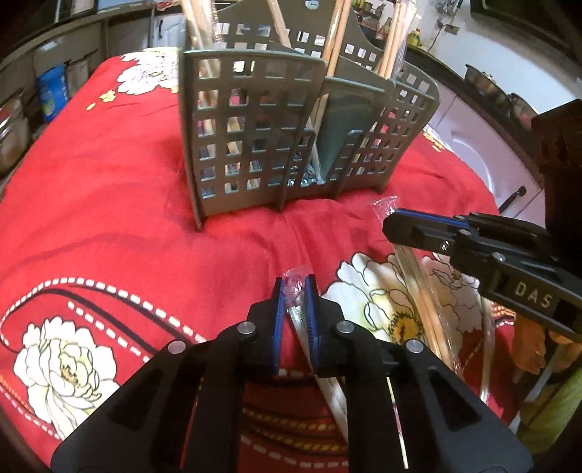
Query: How far away does the point at (275, 362) sit from the point where this was shot? Use inches.
Result: 2.6 inches
Query: Give me the depth of the point at (328, 268). Use inches.
Result: 5.4 inches
Query: I want to know how far the point at (284, 415) is from the camera. Use inches.
Result: 3.4 inches
Query: What is the depth value of the point at (335, 134)? Use inches.
Result: 5.8 inches
Query: Depth of the point at (363, 182) from the viewer? Use inches.
Result: 7.3 inches
Query: Figure out whether the point at (201, 126) or the point at (301, 245) is nearer the camera.
Result: the point at (201, 126)
